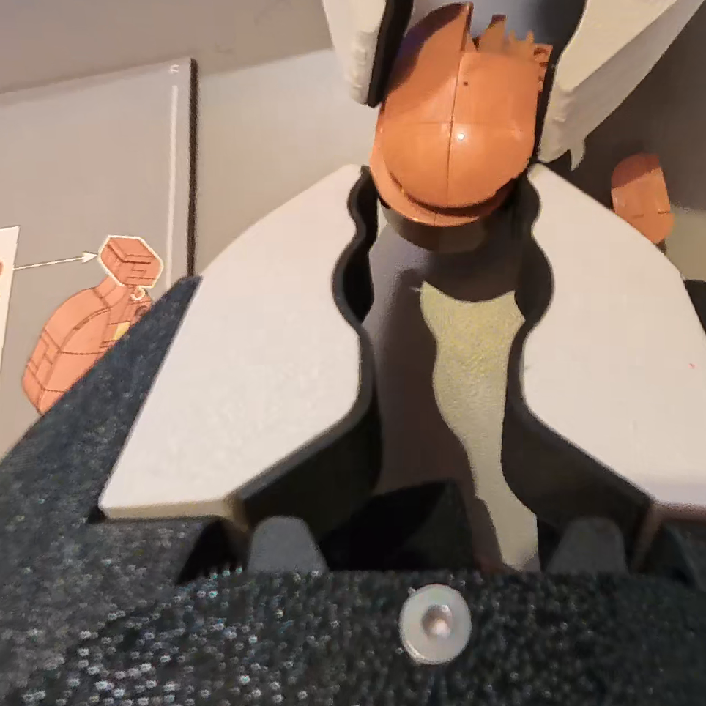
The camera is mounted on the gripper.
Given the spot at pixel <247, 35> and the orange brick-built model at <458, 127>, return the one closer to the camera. orange brick-built model at <458, 127>
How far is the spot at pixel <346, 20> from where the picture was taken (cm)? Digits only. 10.6
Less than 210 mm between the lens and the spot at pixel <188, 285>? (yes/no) yes
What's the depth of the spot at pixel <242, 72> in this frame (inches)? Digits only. 7.1
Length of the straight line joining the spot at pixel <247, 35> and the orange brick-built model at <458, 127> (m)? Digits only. 0.110
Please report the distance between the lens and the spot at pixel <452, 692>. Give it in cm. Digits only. 5.1
